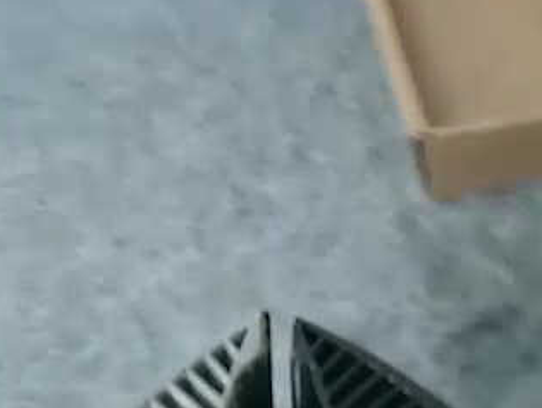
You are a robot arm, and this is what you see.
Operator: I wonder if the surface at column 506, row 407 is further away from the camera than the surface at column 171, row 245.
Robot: nope
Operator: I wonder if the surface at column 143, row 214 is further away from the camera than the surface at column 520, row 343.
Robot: yep
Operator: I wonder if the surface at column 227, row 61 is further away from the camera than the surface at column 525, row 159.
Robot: yep
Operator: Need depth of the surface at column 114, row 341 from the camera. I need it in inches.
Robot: approximately 9.8 inches
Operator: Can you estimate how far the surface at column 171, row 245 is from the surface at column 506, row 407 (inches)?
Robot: approximately 4.6 inches
